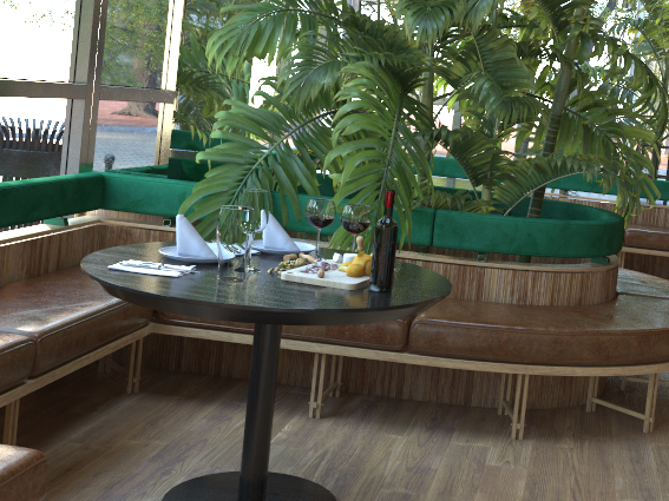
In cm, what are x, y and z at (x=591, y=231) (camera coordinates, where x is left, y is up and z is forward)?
(-114, 8, 461)

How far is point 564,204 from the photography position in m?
5.48

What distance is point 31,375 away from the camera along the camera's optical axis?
355 centimetres

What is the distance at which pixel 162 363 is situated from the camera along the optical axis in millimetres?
4947

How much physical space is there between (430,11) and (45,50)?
1630 millimetres

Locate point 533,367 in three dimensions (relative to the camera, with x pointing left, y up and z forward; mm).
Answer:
(-781, -462, 4116)

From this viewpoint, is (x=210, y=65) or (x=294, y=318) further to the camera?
(x=210, y=65)

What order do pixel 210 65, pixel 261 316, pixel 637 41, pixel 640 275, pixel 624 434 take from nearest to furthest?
pixel 261 316 → pixel 624 434 → pixel 210 65 → pixel 640 275 → pixel 637 41

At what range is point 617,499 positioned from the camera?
365 cm

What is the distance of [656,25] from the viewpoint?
8313 millimetres

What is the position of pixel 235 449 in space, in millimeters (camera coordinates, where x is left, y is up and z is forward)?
(339, -706, 3962)

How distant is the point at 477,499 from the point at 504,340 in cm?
72

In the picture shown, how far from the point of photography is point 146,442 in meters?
3.99

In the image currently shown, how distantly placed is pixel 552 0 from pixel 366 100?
3.69 ft

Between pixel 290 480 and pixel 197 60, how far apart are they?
2270mm

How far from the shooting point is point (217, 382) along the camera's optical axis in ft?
15.7

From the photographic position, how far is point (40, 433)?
404cm

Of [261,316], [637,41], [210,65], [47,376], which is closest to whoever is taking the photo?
[261,316]

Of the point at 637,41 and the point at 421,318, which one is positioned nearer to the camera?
the point at 421,318

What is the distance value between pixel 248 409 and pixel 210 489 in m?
0.33

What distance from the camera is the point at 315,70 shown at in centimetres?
467

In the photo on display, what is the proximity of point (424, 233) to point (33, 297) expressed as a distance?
61.5 inches

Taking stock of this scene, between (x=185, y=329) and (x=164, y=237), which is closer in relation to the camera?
(x=185, y=329)
